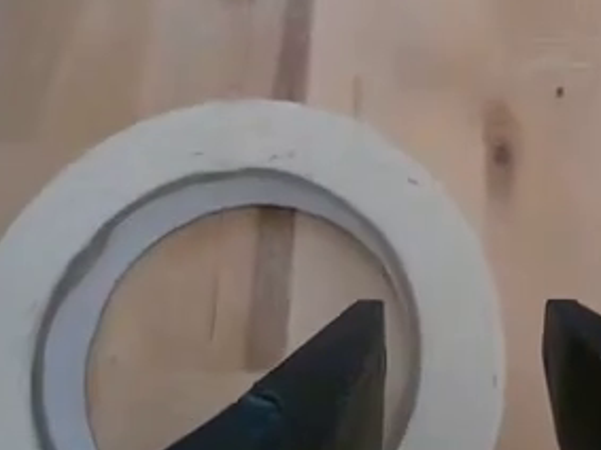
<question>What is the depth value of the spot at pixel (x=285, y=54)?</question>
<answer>0.187 m</answer>
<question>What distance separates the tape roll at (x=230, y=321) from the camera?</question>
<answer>0.167 m</answer>
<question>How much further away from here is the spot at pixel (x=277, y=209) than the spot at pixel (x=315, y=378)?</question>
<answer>0.097 m</answer>
